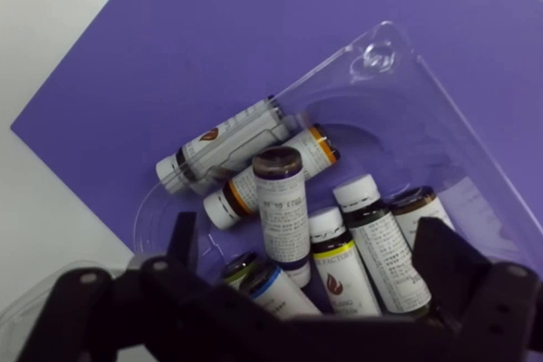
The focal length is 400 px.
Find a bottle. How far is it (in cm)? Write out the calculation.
Location: (381, 243)
Opposite edges: (363, 258), (404, 239)
Span in pixels = sqrt((404 - 363)^2 + (258 - 239)^2) = 45 px
Actual span: about 2.3 cm
Depth = focal length * actual span / span in pixels = 400 * 2.3 / 45 = 20.4 cm
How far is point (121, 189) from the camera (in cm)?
25.7
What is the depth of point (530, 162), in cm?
21.6
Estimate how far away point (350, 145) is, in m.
0.229
